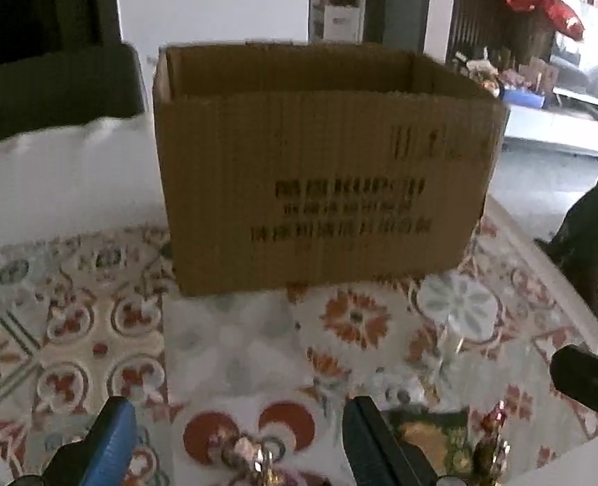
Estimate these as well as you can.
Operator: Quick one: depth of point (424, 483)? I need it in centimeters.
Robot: 7.7 centimeters
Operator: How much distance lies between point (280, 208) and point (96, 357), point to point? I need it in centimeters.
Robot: 15.7 centimeters
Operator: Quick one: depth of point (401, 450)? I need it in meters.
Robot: 0.087 meters
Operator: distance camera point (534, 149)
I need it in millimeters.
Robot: 2565 millimeters
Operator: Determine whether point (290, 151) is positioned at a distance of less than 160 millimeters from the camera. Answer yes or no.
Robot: No
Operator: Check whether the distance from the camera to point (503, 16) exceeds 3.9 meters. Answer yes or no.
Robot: No
